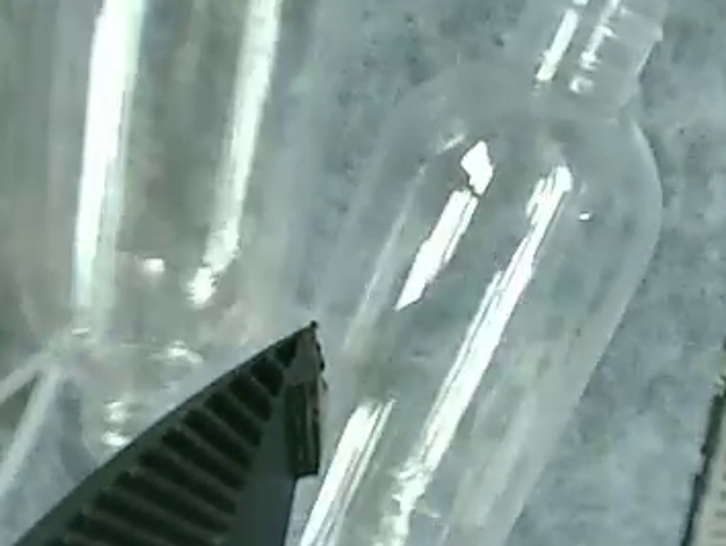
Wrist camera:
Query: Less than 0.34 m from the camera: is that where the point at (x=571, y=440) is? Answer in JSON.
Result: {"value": true}
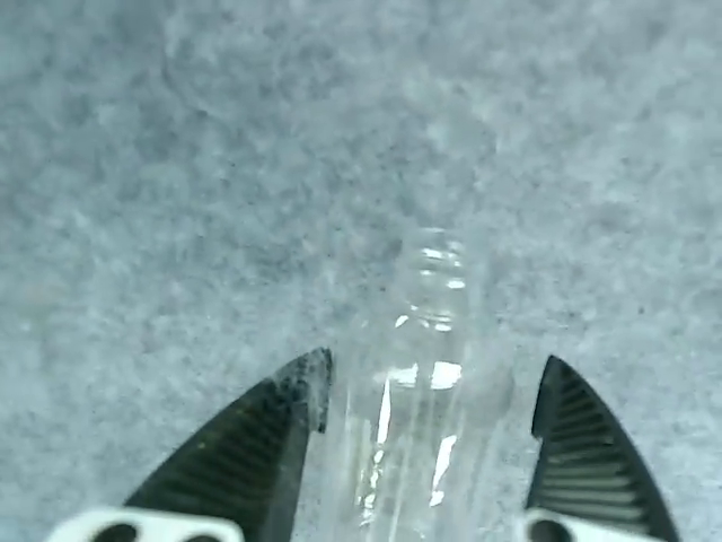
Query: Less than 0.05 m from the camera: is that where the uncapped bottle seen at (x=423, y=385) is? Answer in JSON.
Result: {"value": false}
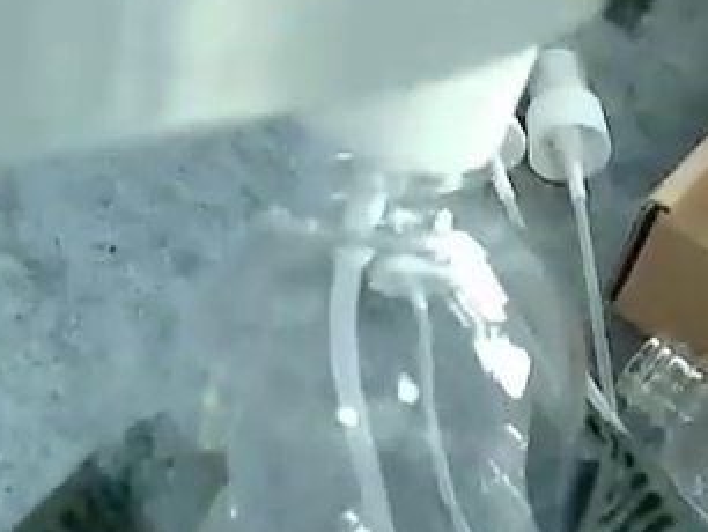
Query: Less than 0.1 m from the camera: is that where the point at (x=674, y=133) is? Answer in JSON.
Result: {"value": false}
